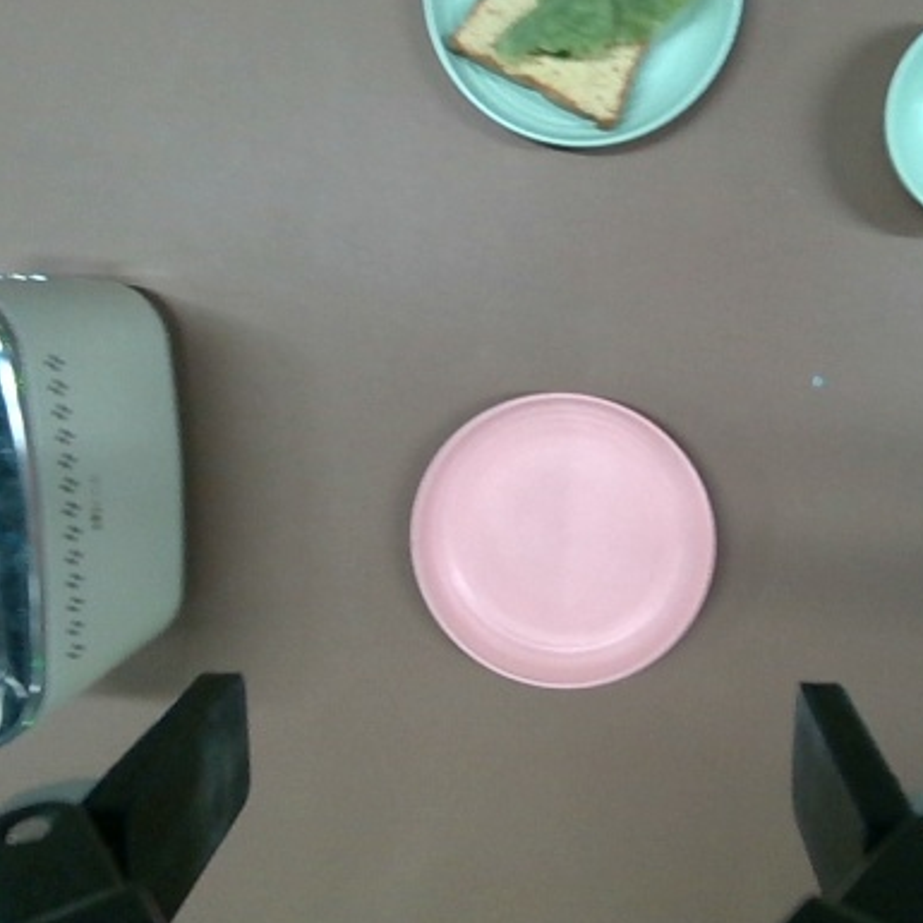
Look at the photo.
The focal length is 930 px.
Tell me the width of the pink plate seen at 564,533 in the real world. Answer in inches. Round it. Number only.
8
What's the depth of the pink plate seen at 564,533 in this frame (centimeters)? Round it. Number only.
63
